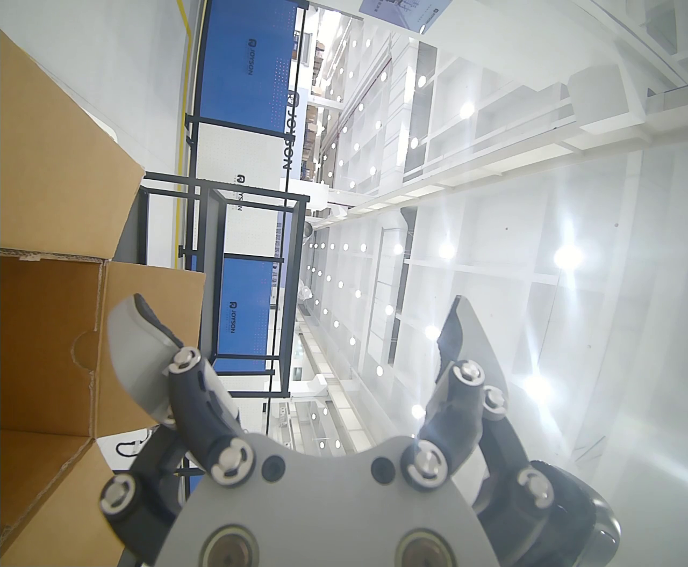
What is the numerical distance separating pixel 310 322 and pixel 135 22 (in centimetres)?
634.2

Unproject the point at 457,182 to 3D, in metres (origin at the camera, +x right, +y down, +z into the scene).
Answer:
(2.193, -1.816, 4.323)

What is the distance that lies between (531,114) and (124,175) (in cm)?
487.2

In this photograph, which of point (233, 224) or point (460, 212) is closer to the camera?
point (233, 224)

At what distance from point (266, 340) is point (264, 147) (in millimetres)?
2284

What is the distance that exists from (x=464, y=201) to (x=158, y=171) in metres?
4.341

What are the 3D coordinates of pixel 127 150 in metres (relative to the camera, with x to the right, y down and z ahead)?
(-1.347, -0.922, 1.637)

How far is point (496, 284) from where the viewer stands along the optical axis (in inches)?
154.39

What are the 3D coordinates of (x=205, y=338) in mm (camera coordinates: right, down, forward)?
(-529, 214, 1092)

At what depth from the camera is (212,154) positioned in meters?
2.756

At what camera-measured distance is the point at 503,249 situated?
12.918 ft

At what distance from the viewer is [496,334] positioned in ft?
12.701

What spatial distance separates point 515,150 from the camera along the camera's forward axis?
358.6cm

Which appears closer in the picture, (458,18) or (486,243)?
(458,18)

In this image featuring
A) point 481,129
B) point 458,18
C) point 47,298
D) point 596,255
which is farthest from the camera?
point 481,129

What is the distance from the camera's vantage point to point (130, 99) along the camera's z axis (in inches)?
61.77

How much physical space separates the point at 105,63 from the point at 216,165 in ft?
5.083

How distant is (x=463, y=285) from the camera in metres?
4.276

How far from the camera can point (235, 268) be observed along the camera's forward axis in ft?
9.732

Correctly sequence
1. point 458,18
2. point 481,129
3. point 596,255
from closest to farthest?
1. point 458,18
2. point 596,255
3. point 481,129

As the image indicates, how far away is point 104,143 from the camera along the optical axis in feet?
0.717

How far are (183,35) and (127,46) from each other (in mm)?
1115

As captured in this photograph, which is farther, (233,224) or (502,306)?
(502,306)
